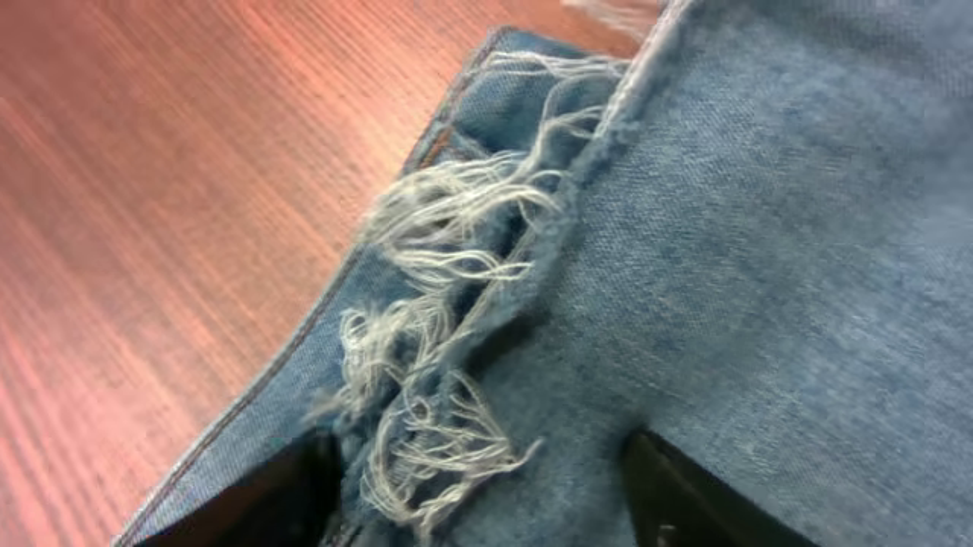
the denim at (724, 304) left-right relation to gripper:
right
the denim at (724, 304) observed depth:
0.09 m
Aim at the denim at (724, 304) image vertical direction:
up
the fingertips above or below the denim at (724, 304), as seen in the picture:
below
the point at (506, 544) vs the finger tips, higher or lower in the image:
lower
